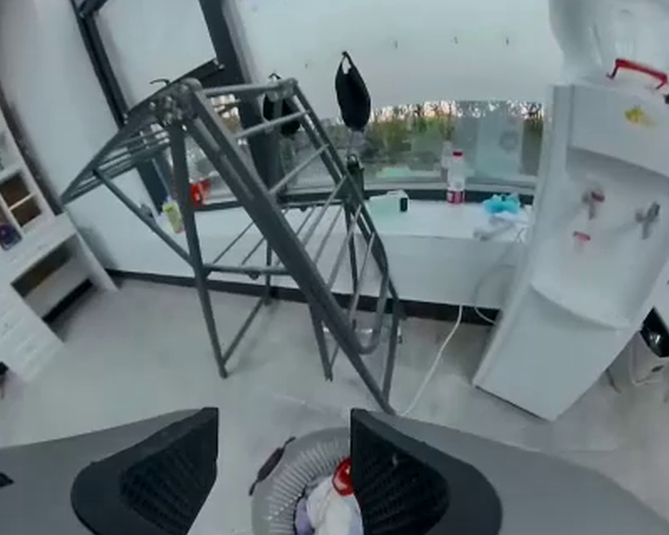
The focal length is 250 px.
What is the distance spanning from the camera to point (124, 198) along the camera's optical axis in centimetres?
46.3

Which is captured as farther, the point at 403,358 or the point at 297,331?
the point at 297,331

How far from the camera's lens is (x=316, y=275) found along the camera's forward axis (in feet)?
1.48

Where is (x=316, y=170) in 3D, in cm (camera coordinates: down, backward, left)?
(-46.9, -119.8, 7.8)

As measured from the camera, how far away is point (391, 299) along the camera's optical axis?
1043 mm

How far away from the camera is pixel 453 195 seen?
0.92 metres

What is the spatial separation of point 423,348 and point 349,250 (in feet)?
1.49

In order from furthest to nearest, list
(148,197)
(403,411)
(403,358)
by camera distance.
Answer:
(148,197) → (403,358) → (403,411)

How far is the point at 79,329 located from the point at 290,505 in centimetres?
193.6

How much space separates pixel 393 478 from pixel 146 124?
1.750 ft

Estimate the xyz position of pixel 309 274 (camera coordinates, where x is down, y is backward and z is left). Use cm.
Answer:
(1.2, -44.7, 4.3)

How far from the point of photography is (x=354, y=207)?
2.645ft

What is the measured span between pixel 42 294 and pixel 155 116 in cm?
243.9

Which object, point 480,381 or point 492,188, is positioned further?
point 492,188

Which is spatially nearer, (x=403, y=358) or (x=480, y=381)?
(x=480, y=381)

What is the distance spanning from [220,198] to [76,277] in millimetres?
1758

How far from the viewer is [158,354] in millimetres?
1011

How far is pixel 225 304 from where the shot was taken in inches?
50.00

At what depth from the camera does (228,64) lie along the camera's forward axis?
845 millimetres

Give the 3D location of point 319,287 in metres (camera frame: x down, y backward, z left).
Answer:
(0.036, -0.461, 0.027)

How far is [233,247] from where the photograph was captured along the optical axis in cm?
114.2

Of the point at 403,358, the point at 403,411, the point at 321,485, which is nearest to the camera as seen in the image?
the point at 321,485

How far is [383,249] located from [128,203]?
765 mm
